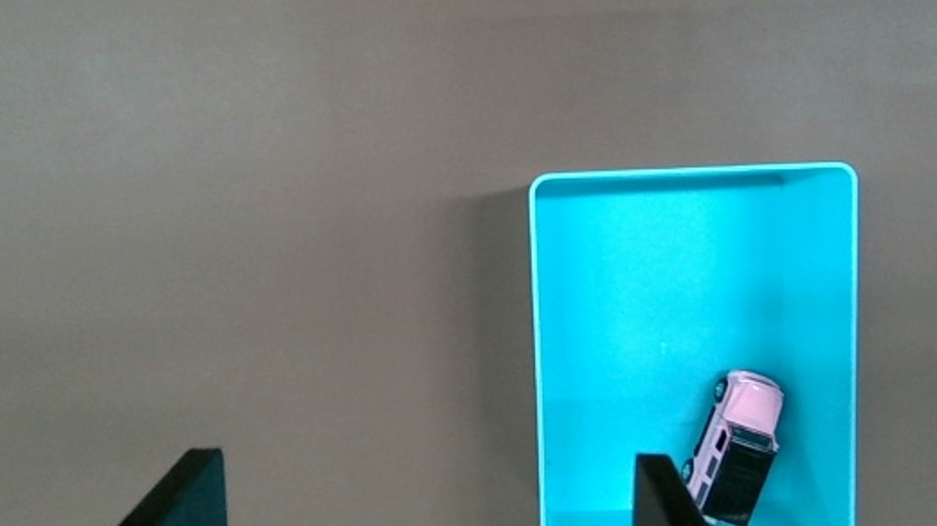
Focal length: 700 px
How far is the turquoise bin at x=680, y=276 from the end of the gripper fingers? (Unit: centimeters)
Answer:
Looks like 44.0 centimeters.
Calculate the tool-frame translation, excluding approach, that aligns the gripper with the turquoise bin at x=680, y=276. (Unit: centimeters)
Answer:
Shift 17.6 centimeters to the right and 3.7 centimeters down.
